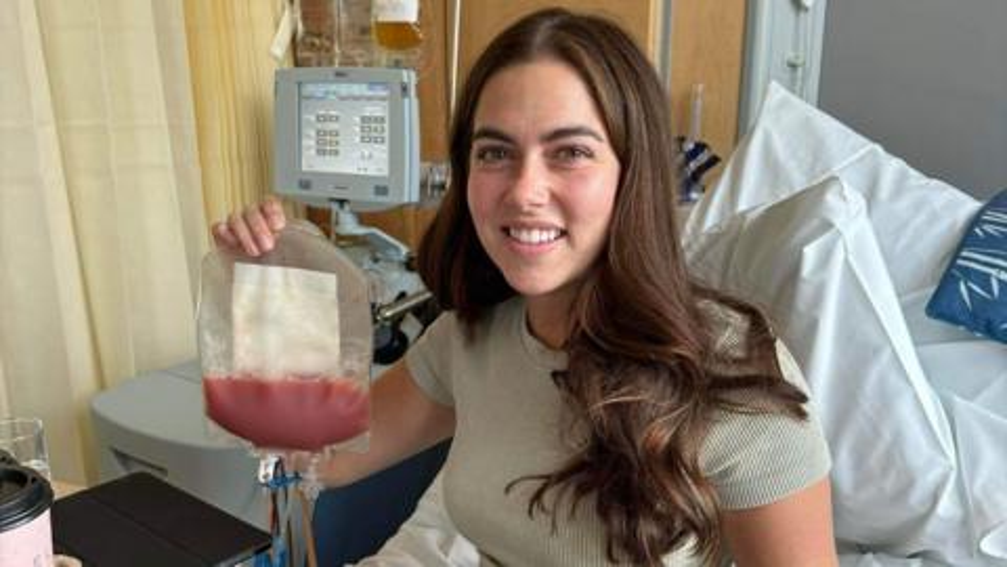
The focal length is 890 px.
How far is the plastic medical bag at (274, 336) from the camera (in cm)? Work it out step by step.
Opposite edges: (290, 221), (290, 450)
Real size: about 21.9 cm
Size in the image = 450 - 221 = 229 px
Distance from the camera = focal length * real size / size in the image = 890 * 21.9 / 229 = 85.1 cm
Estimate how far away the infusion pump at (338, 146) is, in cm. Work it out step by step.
Opposite edges: (274, 138), (420, 138)
Real size: about 26.4 cm
Size in the image = 420 - 274 = 146 px
Distance from the camera = focal length * real size / size in the image = 890 * 26.4 / 146 = 160.9 cm
